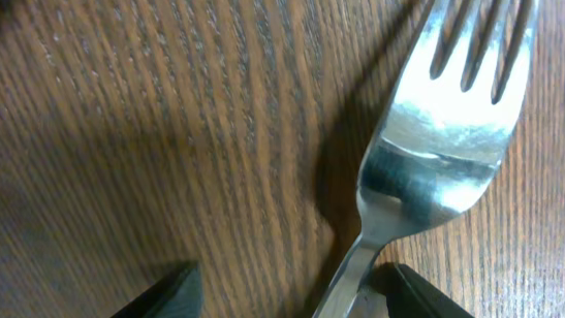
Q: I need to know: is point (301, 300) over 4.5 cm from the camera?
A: yes
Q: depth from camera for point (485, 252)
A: 9.2 cm
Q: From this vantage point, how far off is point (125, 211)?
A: 9.1 cm
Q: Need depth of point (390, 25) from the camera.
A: 7.4 cm
